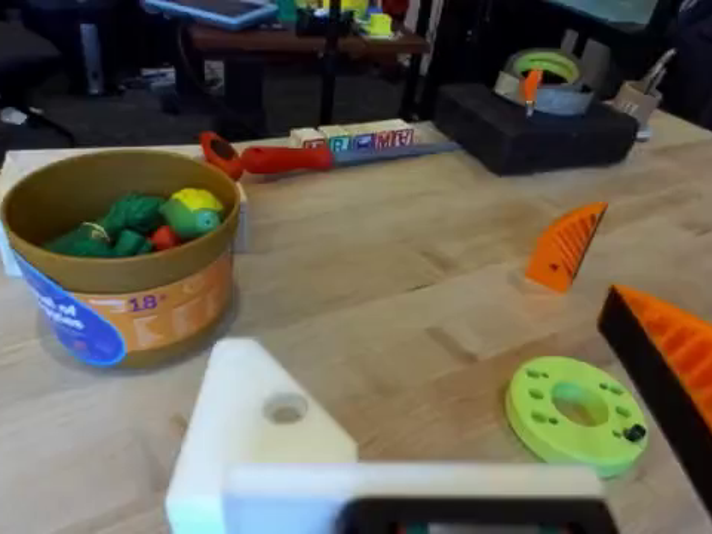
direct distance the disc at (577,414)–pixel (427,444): 11.1 centimeters.
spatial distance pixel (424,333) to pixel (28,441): 27.1 centimeters.
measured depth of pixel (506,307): 46.1 centimeters.
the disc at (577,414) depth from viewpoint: 36.9 centimeters.
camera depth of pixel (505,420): 36.2 centimeters.
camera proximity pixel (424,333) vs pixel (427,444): Pixel (427,444).
